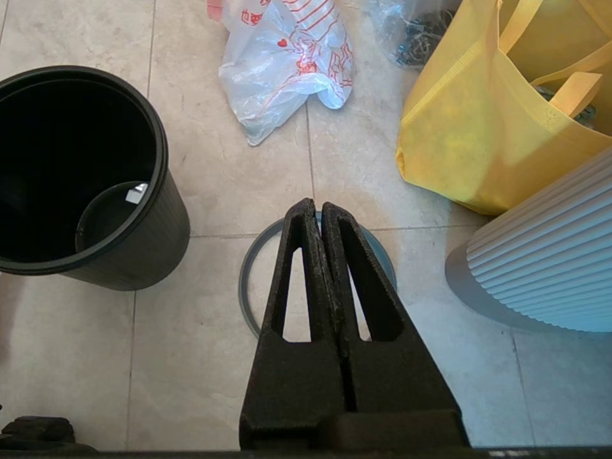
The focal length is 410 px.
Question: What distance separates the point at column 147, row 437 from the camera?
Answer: 23.3 inches

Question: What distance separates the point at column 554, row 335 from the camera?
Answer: 27.5 inches

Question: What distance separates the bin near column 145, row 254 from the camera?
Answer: 20.3 inches

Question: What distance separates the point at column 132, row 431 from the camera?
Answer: 23.3 inches

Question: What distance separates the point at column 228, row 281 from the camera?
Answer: 26.5 inches

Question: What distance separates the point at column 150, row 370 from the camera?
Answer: 24.4 inches

